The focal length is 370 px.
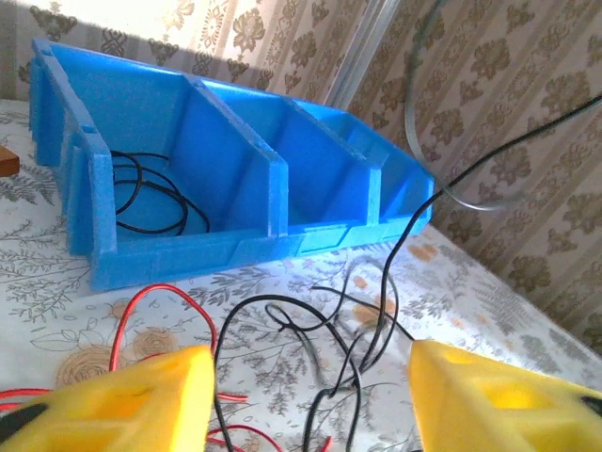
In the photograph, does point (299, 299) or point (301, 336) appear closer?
point (301, 336)

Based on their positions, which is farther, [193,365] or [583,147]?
[583,147]

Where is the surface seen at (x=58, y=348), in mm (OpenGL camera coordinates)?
(-157, -78, -233)

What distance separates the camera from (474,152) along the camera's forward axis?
0.689 m

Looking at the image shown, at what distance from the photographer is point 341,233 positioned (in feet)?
1.367

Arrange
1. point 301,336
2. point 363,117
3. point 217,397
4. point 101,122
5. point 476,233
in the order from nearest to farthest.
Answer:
point 217,397 < point 301,336 < point 101,122 < point 476,233 < point 363,117

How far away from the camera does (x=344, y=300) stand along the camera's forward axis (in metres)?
0.397

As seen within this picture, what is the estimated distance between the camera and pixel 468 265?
615mm

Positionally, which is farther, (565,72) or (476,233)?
(476,233)

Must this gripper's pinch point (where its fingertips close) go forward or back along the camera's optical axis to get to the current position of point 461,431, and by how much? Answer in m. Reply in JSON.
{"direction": "back", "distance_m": 0.034}

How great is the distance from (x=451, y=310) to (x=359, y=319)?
6.44 inches

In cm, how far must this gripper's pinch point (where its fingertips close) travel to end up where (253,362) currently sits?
21.0

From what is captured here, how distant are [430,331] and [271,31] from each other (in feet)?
1.847

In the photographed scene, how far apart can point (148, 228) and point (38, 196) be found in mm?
99

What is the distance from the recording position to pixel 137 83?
396 millimetres

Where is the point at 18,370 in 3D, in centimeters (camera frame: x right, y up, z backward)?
(-16.8, -8.5, -21.4)

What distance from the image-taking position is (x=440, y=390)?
6.8 centimetres

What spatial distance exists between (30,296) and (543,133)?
725 millimetres

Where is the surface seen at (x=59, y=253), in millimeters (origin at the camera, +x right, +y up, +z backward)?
(-196, -22, -291)

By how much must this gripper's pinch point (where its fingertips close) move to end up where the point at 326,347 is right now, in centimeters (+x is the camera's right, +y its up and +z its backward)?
(1.9, -7.5, -23.8)

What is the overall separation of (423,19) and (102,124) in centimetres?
63.9

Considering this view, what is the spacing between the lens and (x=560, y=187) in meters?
0.606

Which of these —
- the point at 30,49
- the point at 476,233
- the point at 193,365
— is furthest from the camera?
the point at 476,233

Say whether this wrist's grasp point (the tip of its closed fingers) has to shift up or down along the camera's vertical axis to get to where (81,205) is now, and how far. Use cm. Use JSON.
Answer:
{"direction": "up", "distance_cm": 4.9}

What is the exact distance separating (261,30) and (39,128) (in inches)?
16.84

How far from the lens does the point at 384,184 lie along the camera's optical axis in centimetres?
59.4

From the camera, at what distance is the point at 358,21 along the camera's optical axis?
2.537 feet
